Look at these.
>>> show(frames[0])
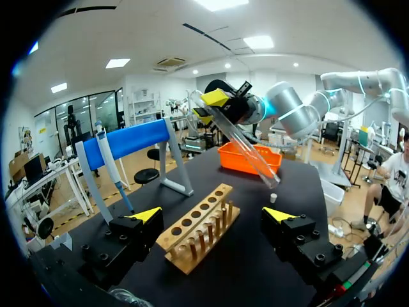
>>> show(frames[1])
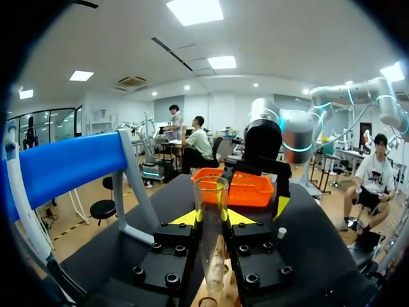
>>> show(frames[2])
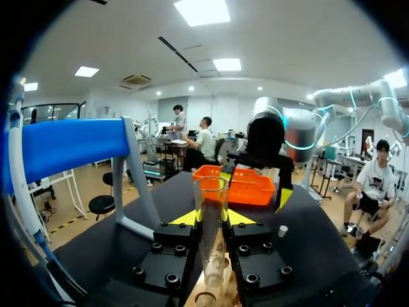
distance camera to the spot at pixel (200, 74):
10.9 ft
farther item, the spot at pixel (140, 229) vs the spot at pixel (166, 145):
The spot at pixel (166, 145)
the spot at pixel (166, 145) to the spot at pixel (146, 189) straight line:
7.3 ft
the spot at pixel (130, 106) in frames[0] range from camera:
12.7 ft
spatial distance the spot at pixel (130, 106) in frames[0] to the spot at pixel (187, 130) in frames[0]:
8.3 ft
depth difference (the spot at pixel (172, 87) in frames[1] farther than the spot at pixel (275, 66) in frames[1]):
5.2 ft
